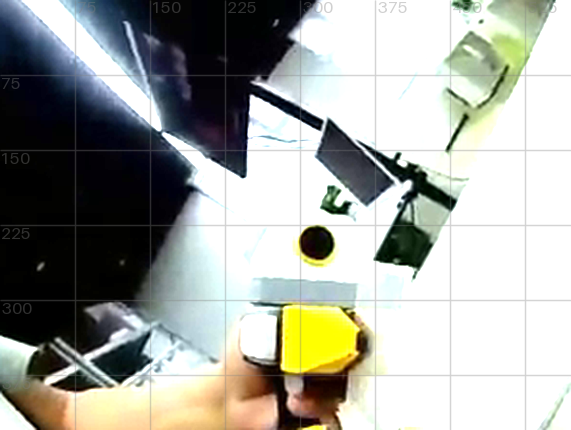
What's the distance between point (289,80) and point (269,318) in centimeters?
Estimated: 467 cm.

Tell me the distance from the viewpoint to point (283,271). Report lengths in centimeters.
Looks like 25 cm.

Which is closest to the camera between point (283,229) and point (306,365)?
Point (306,365) is the nearer one.

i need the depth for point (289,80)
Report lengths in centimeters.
That's 457 cm.

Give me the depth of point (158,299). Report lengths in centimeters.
Close to 435 cm.

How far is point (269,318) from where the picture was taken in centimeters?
18 cm, roughly.

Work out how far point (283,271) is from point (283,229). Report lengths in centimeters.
About 3 cm.

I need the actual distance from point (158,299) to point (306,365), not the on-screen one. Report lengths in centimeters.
approx 454 cm

